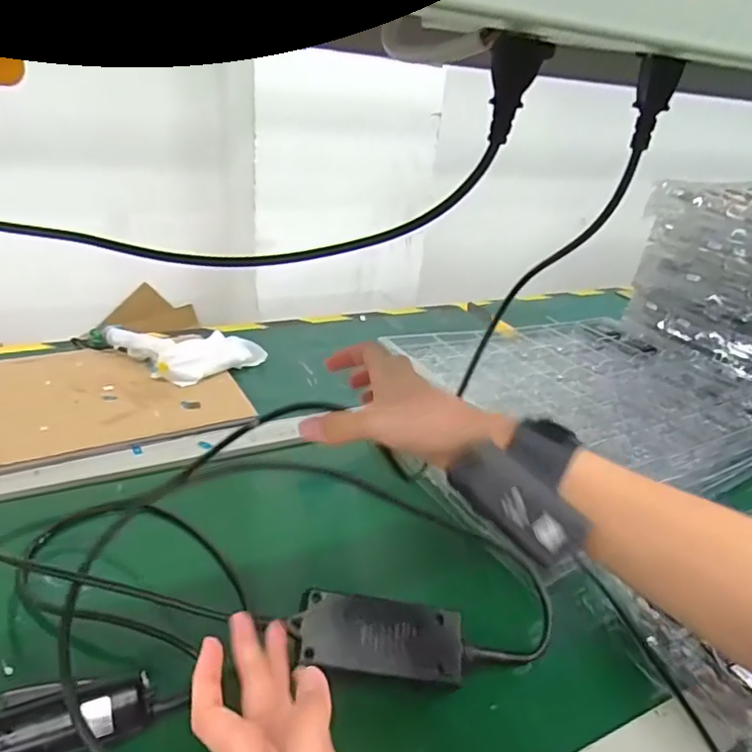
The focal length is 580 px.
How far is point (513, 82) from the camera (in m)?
0.300
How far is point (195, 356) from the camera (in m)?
0.791
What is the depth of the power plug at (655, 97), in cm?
33.8
